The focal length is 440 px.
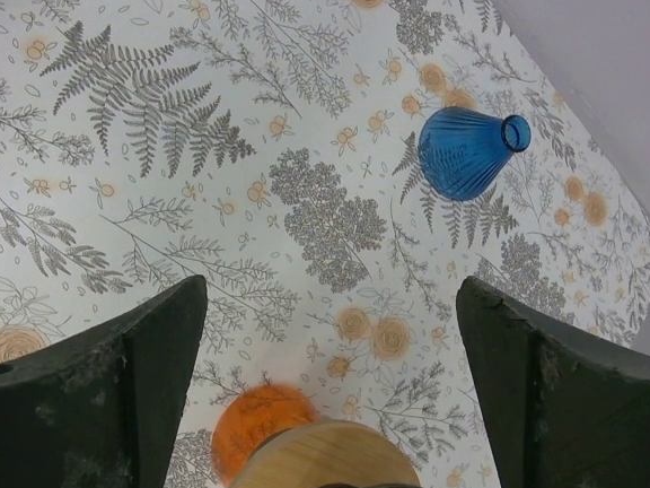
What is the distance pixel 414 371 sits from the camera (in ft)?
1.362

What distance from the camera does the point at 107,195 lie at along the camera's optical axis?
1.071 ft

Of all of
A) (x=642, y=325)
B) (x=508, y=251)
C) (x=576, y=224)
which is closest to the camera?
(x=508, y=251)

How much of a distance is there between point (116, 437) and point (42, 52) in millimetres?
324

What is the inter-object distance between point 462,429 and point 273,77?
0.375m

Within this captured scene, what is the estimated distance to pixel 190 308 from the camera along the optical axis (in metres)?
0.135

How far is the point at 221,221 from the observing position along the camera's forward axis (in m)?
0.355

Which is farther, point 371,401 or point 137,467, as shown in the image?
point 371,401

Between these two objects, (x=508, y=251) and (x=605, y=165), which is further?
(x=605, y=165)

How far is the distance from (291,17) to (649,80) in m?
0.360

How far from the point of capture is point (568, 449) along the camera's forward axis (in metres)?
0.081

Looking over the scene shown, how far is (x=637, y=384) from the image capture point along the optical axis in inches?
2.44

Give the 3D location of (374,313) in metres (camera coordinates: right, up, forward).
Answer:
(0.045, -0.063, 0.401)

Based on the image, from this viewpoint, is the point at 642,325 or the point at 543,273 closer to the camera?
the point at 543,273

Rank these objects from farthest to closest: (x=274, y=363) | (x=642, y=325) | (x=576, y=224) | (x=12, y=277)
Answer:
(x=642, y=325), (x=576, y=224), (x=274, y=363), (x=12, y=277)

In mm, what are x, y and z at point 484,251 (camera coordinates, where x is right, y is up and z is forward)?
(163, -7, 447)

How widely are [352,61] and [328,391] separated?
29.5 cm

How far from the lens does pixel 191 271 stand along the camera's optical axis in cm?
34.6

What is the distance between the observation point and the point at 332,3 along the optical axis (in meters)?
0.392

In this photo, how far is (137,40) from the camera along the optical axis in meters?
0.335

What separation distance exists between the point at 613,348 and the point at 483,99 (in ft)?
1.366

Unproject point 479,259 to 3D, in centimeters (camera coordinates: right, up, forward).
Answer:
(15.6, -1.5, 44.4)

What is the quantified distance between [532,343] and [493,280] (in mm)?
379
